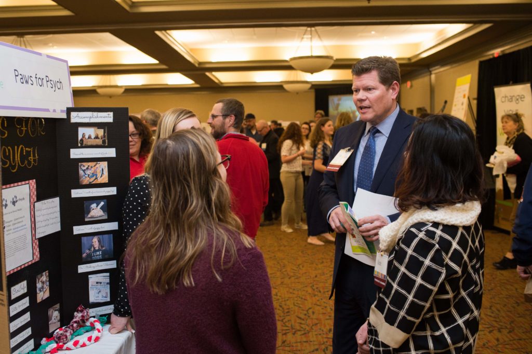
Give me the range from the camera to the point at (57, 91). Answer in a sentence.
The z-distance from the camera to the point at (57, 91) is 90.8 inches.
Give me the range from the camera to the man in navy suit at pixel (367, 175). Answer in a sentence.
The z-distance from the camera to the man in navy suit at pixel (367, 175) is 98.0 inches.
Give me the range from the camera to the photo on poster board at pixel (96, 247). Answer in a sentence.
The z-distance from the camera to the photo on poster board at pixel (96, 247) is 94.6 inches.
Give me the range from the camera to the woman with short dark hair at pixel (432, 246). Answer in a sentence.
The z-distance from the camera to the woman with short dark hair at pixel (432, 246) is 71.3 inches.
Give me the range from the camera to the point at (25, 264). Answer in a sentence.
The z-distance from the camera to the point at (25, 264) is 83.7 inches.
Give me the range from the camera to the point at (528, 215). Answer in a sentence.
The z-distance from the camera to the point at (528, 215) is 113.7 inches.
